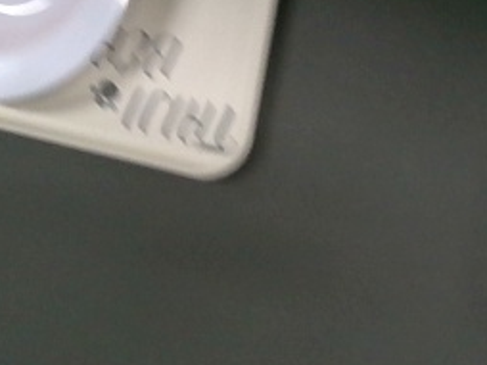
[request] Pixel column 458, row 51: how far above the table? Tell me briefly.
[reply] Pixel column 458, row 51 is 0.000 m above the table.
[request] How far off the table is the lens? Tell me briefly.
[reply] The lens's height over the table is 0.471 m.
